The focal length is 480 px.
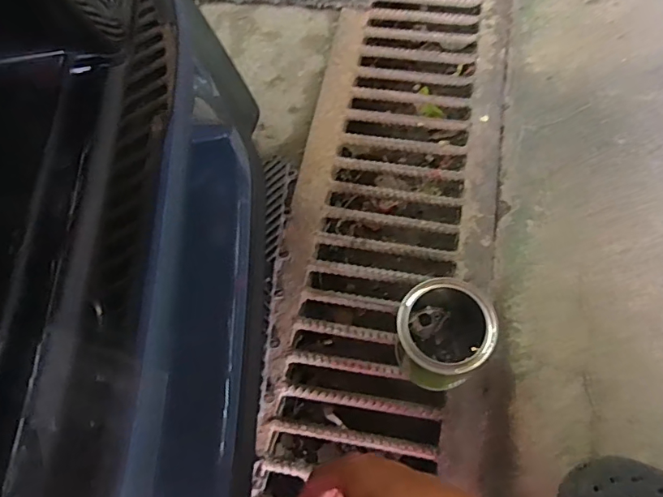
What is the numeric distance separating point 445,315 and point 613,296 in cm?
21.9

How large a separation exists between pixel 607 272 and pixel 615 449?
0.223 m

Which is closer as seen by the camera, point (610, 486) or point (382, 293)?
point (610, 486)

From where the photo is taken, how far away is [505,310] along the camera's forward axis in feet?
2.179

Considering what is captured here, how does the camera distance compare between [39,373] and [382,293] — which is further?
[382,293]

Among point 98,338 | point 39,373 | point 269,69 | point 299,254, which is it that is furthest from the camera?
point 269,69

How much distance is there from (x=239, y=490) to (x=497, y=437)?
34.4 centimetres

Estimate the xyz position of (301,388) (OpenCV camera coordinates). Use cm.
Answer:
(-4.0, 19.0, 66.1)

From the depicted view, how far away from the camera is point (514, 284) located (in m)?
0.672

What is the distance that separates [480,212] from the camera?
729mm

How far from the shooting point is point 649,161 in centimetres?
69.4

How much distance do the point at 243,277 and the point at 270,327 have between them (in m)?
0.224

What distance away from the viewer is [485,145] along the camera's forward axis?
2.575 ft

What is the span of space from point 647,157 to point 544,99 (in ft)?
0.613

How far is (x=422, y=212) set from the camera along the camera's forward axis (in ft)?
2.831

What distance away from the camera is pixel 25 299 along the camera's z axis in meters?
0.192

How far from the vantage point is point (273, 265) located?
28.30 inches

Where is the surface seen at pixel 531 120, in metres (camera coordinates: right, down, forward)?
(0.333, -0.212, 0.784)

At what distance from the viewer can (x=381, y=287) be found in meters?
0.804

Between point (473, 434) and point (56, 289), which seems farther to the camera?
point (473, 434)

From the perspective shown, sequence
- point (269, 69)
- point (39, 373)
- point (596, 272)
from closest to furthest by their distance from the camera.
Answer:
point (39, 373), point (596, 272), point (269, 69)

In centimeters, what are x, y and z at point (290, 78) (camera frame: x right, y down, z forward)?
(-7.4, -31.2, 89.2)

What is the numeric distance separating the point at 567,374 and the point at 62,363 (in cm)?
58.5
